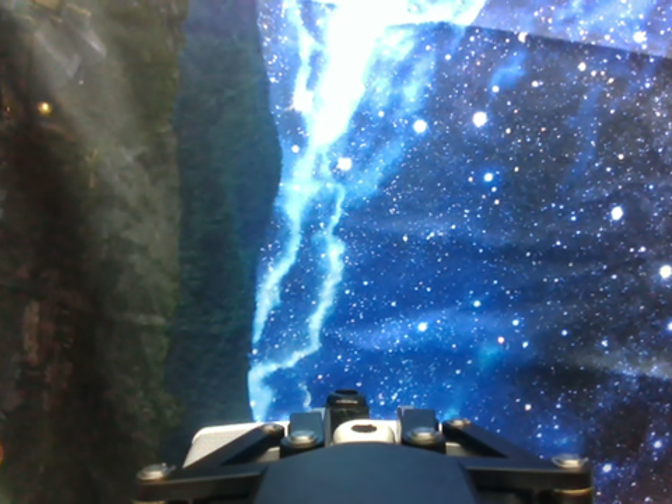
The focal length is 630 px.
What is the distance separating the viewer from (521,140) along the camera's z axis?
16.75 inches

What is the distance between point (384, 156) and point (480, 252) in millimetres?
84

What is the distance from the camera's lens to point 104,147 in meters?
0.408

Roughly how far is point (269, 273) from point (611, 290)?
0.212 metres

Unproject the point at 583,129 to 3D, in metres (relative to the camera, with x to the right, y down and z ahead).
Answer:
(0.152, -0.075, 0.425)

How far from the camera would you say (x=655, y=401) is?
1.457 ft

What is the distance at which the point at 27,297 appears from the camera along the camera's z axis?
404 mm

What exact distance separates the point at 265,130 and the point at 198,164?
0.044 meters

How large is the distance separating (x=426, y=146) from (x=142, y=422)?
23.4 centimetres

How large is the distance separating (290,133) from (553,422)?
0.244 metres

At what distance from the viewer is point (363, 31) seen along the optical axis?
42.0 cm

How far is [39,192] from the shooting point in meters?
0.402

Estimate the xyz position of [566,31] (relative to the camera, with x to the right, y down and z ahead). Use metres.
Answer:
(0.139, -0.133, 0.419)

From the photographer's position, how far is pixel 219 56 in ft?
1.372

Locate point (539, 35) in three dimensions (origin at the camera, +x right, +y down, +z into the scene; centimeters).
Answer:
(12.3, -13.0, 41.9)

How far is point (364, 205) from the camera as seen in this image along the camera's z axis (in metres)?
0.430

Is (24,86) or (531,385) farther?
(531,385)

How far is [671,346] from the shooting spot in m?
0.441

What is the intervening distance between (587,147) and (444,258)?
0.361 feet

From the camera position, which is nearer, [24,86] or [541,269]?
[24,86]
